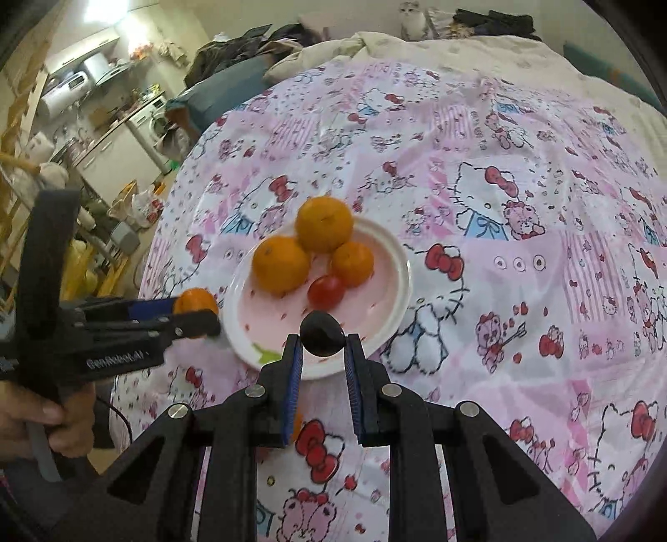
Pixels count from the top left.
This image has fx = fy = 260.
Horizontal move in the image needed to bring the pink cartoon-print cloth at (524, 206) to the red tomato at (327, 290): left.
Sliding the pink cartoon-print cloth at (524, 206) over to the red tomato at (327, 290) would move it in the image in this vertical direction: down.
